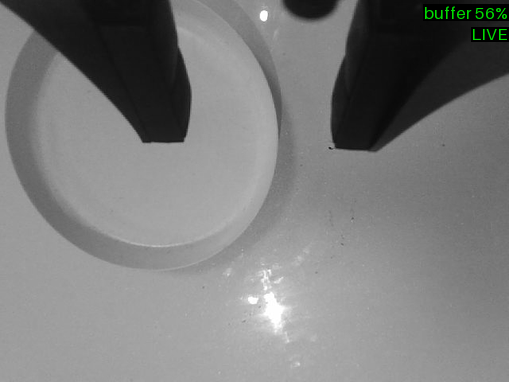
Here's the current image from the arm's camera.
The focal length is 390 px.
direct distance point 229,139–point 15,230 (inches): 7.1
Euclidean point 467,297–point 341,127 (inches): 9.5
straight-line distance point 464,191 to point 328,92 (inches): 4.5
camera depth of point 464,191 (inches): 10.4
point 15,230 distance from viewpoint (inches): 11.8
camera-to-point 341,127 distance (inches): 4.0
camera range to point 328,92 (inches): 10.1
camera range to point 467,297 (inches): 11.2
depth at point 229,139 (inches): 10.6
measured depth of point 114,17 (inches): 2.7
